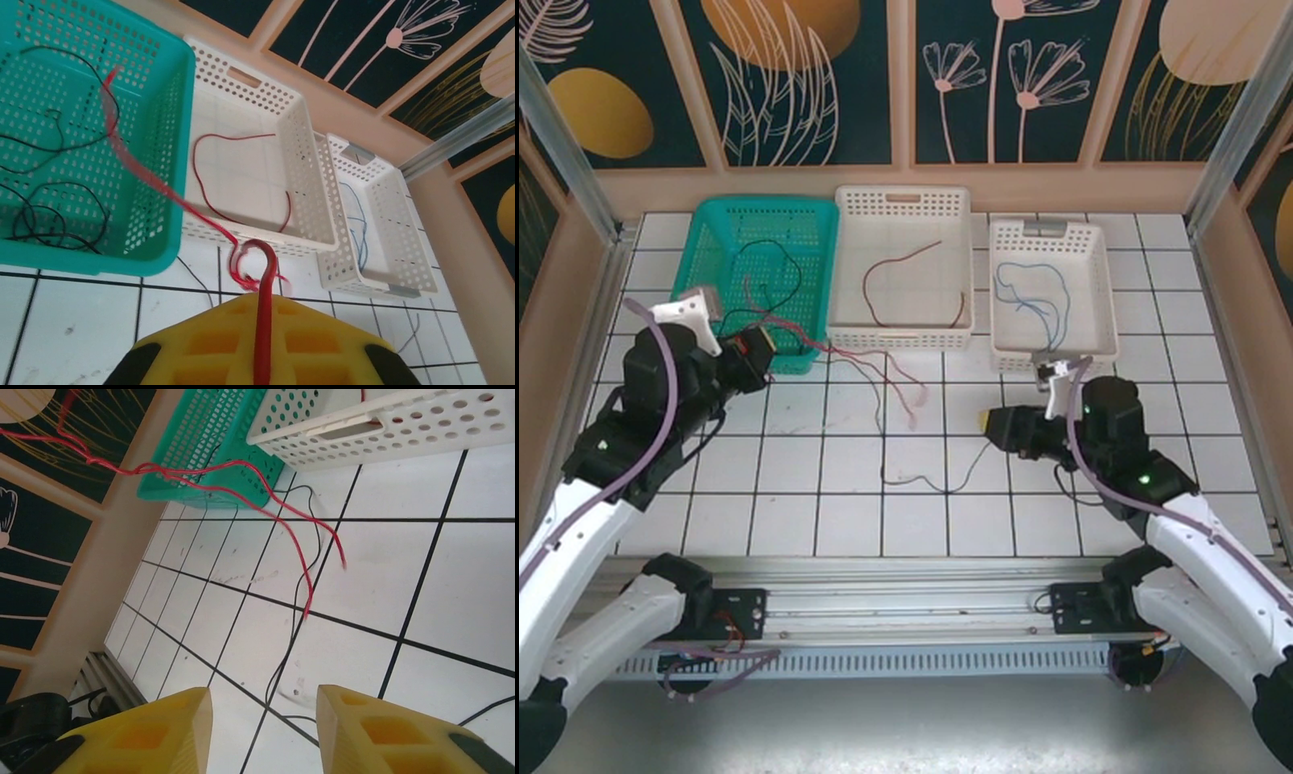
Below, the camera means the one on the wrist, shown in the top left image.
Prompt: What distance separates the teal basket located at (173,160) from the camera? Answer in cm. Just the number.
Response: 34.2

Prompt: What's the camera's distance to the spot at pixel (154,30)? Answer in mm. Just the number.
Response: 430

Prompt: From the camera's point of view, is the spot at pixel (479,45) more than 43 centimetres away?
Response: yes

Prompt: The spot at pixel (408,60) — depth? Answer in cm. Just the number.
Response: 62.5

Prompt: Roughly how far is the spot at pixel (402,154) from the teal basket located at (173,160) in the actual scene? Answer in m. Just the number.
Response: 0.746

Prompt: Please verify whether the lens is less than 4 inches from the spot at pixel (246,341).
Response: yes

